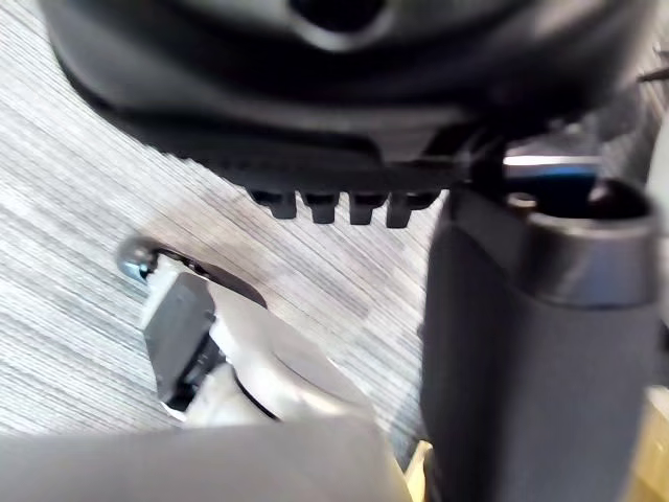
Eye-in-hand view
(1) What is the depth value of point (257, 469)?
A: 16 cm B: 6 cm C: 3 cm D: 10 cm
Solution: D
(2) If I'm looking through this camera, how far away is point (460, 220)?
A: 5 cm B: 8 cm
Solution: A
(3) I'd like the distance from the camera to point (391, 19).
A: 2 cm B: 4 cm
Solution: B
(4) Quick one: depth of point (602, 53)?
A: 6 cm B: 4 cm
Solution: B
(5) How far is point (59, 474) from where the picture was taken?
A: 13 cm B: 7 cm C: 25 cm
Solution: B
